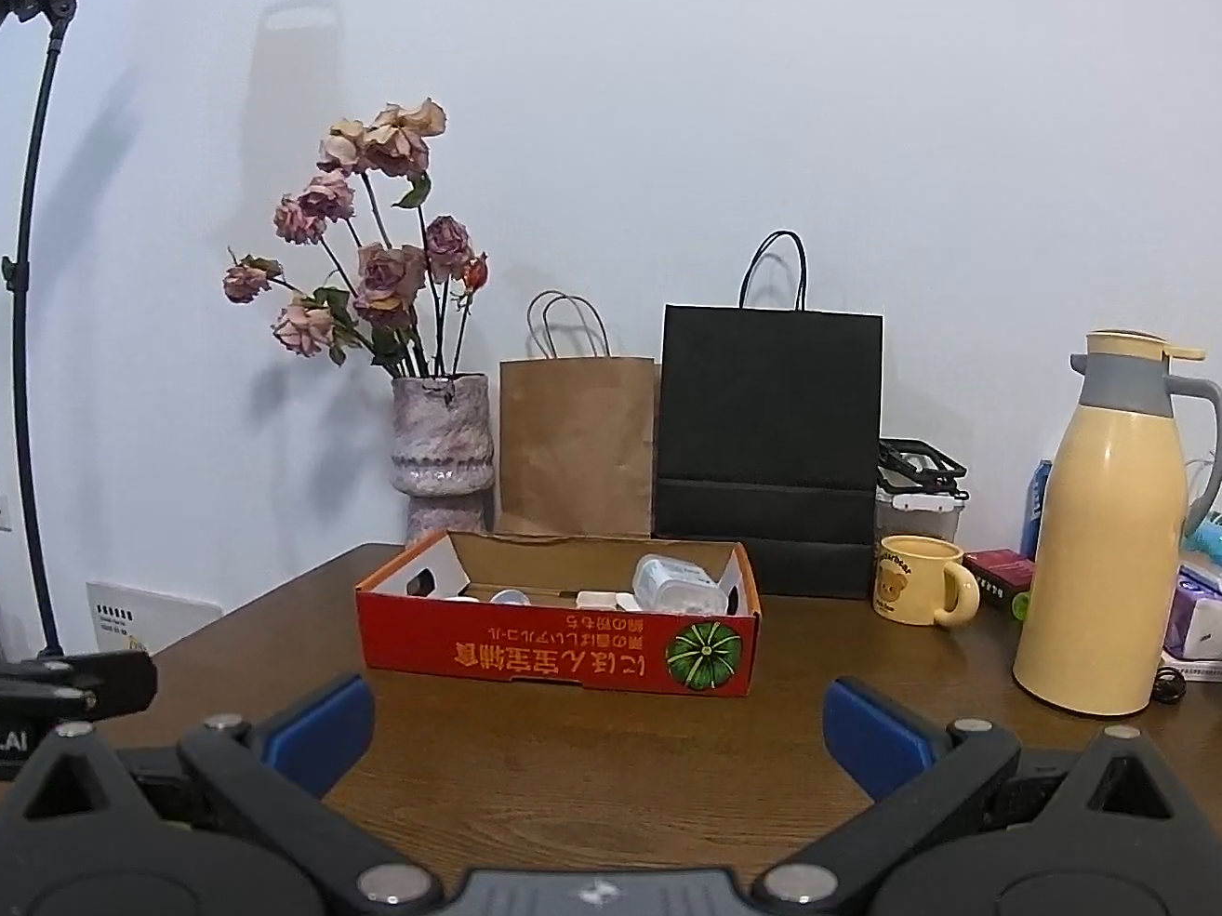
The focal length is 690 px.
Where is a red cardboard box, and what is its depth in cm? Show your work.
Location: (410, 619)
Opposite edges: (356, 600), (758, 621)
Span in the image = √((758 - 356)² + (621 - 600)²) = 403 px
Actual span ≈ 32.7 cm
Distance = focal length · actual span / span in the image = 690 · 32.7 / 403 = 56.0 cm
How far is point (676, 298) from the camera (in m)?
0.859
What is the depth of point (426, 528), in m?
0.873
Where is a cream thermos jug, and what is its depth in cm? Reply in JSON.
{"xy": [1118, 514], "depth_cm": 43.2}
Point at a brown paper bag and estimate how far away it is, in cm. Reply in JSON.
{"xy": [576, 418], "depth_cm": 85.7}
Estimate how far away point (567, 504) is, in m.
0.869
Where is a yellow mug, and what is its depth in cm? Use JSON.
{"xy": [922, 586], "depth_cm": 67.5}
